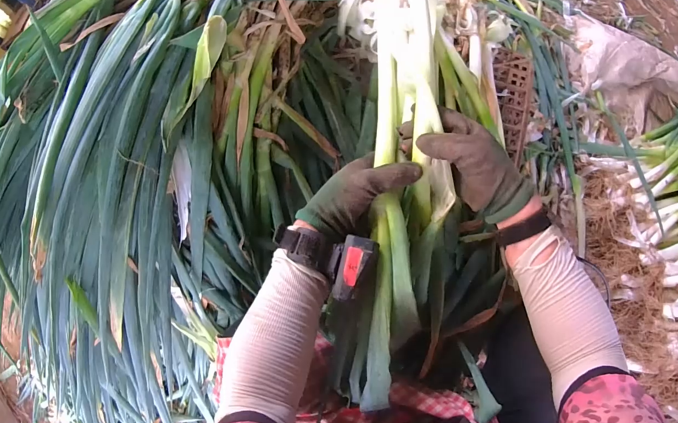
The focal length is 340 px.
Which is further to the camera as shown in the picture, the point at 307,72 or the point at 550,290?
the point at 307,72

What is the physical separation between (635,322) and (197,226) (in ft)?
2.997

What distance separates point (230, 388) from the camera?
0.278m

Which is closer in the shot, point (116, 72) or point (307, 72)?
point (116, 72)

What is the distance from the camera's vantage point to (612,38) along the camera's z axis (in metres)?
0.715

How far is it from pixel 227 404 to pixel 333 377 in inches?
5.63

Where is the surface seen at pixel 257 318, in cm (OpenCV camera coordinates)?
(-8.1, 10.4, 31.2)

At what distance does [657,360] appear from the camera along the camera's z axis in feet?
1.320

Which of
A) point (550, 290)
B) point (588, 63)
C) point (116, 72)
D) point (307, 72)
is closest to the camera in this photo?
point (550, 290)

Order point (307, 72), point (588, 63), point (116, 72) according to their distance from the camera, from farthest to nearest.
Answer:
point (588, 63), point (307, 72), point (116, 72)

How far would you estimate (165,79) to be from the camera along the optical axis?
0.388m

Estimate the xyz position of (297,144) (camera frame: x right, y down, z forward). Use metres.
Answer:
(-0.072, -0.115, 0.572)

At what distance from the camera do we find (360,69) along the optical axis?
0.645 metres

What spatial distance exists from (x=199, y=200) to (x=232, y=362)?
24.6 cm

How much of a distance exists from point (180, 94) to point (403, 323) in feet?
1.306

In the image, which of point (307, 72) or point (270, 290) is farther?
point (307, 72)

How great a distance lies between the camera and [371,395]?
34.0cm

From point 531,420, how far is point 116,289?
0.588 metres

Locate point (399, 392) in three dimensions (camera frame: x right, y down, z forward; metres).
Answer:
(0.074, 0.235, 0.387)

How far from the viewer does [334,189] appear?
1.169ft

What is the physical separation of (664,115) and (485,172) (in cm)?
117.9

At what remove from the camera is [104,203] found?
0.326 metres

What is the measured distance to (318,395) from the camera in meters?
0.355
